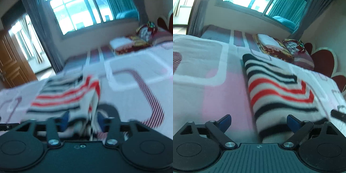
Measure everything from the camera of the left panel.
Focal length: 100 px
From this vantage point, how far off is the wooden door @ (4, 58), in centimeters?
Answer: 149.1 centimeters
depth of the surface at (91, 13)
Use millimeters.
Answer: 1534 millimeters
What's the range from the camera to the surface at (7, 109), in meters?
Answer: 0.439 meters
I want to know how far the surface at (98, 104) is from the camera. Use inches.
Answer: 10.6 inches
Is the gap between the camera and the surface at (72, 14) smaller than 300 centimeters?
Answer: Yes
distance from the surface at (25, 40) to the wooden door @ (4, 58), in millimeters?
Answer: 2009 millimeters
